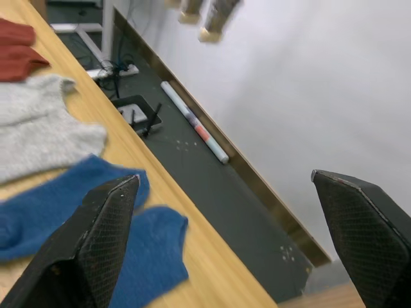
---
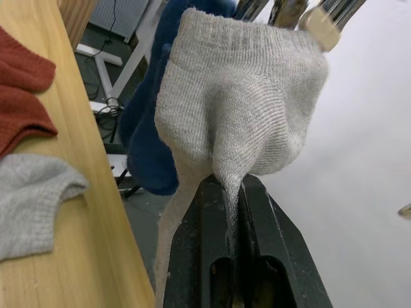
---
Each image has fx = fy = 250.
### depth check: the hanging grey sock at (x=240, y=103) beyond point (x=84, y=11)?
no

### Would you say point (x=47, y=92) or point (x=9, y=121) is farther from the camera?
point (x=47, y=92)

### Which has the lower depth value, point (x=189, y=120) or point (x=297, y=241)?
point (x=297, y=241)

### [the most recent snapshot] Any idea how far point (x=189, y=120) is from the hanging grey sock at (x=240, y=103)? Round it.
2 cm

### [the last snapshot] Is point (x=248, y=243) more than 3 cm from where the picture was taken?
yes

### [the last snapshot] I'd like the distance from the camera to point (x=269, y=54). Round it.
10 cm

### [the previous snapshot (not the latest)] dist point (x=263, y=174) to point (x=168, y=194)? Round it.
90 cm

